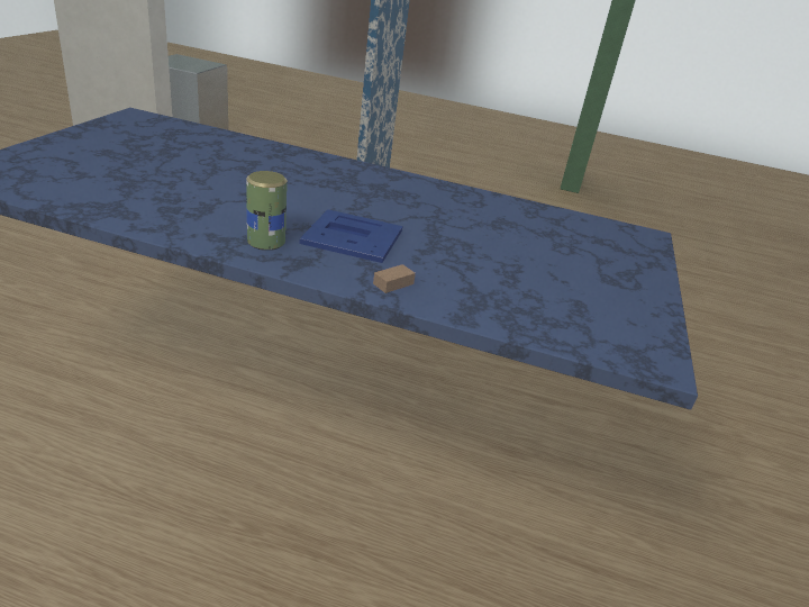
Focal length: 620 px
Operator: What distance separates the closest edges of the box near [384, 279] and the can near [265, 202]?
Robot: 187 millimetres.
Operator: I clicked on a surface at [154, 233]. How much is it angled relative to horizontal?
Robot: 0 degrees.
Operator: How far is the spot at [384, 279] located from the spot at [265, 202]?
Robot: 236 millimetres.
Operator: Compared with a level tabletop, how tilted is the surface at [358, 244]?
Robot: 2 degrees.
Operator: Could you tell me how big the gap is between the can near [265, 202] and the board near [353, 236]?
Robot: 25 millimetres.
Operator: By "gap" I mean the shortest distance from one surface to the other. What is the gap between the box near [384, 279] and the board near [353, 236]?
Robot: 50 millimetres.
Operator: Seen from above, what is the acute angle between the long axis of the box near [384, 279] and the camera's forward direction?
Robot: 45 degrees.
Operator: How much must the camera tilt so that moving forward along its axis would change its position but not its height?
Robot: 32 degrees.
